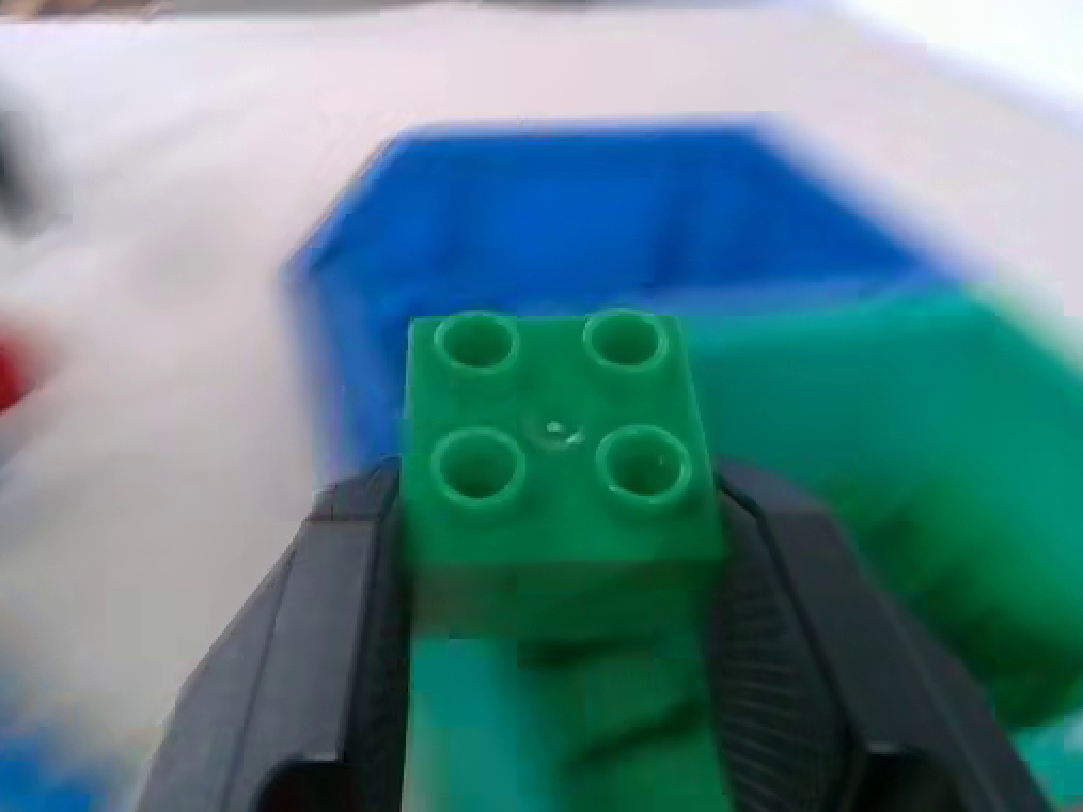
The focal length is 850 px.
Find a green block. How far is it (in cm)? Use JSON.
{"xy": [556, 471], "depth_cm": 8.5}
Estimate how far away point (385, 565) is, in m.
0.071
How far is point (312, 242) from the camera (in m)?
0.280
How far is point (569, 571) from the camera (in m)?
0.082
